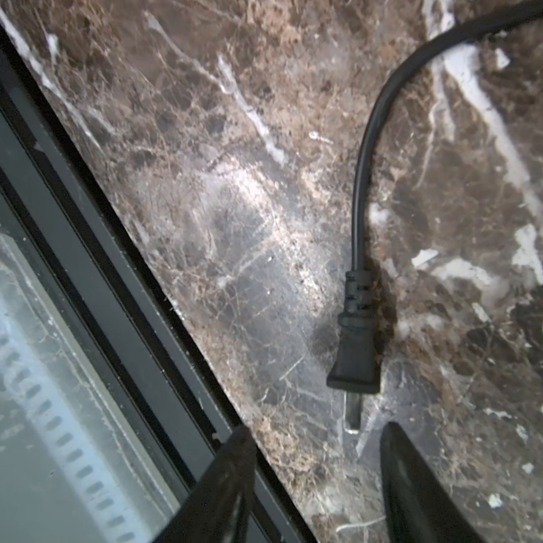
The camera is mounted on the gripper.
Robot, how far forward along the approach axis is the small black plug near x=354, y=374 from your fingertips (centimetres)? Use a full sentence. In the pointing direction, the distance still to close between the jaws and the small black plug near x=354, y=374 is 2.3 centimetres.
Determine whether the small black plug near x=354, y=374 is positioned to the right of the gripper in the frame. Yes
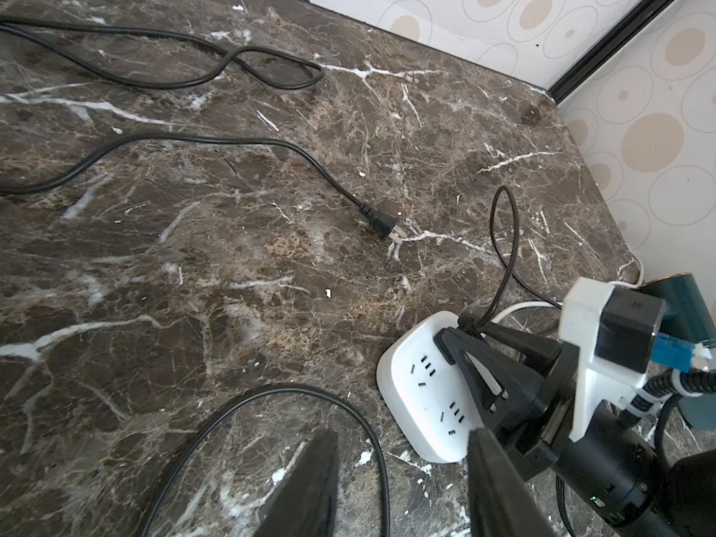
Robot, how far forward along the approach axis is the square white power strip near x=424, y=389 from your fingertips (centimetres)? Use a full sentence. In the pointing direction, the distance still to close between the jaws and the square white power strip near x=424, y=389 is 13.8 centimetres.
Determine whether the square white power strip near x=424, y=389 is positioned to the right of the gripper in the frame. Yes
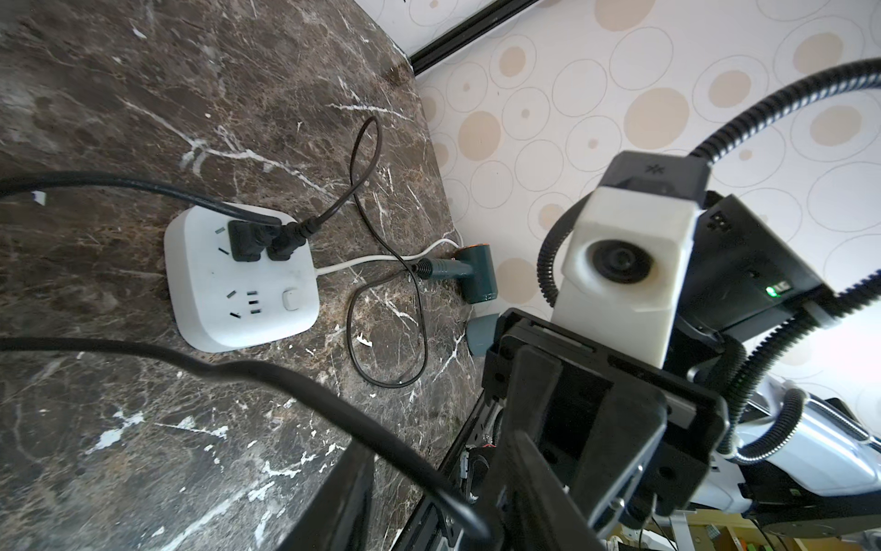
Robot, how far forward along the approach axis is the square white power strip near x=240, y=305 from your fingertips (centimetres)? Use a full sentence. In the pointing direction, the distance still to close between the jaws and the square white power strip near x=240, y=305 is 11.8 centimetres.
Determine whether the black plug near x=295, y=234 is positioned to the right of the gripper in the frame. No
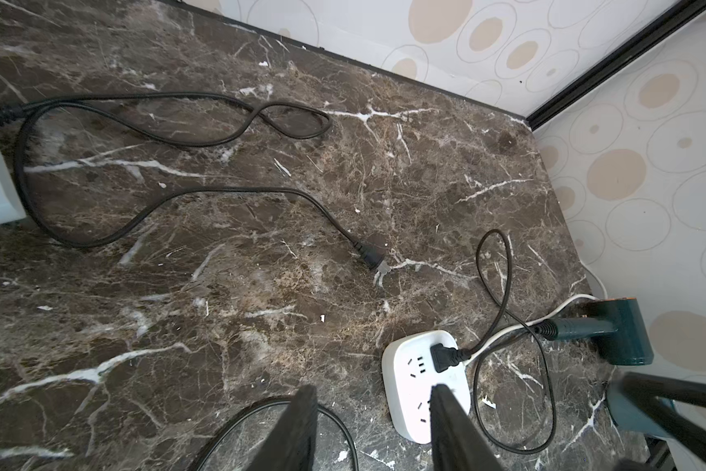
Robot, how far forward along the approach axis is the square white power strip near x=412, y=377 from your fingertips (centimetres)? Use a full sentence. In the pointing direction, the distance still to close between the jaws and the square white power strip near x=412, y=377 is 14.0 centimetres.
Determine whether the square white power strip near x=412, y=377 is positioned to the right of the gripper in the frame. Yes
